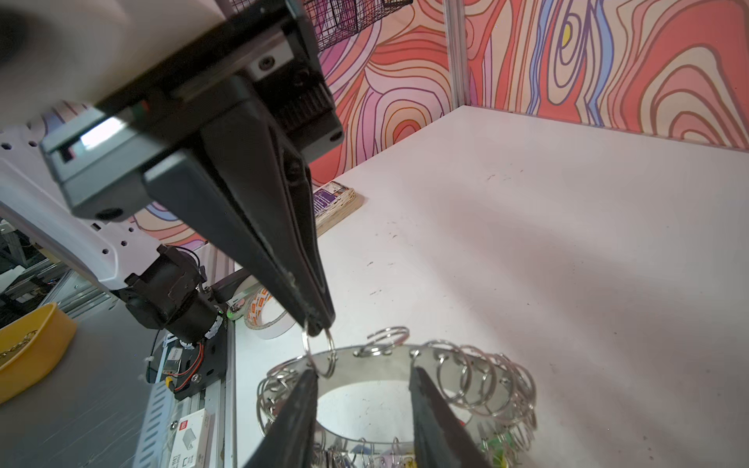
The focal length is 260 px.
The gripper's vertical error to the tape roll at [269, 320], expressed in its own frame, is 0.20 m down.
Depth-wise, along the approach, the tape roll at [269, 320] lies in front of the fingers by 0.24 m.
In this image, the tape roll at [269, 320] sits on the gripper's left.
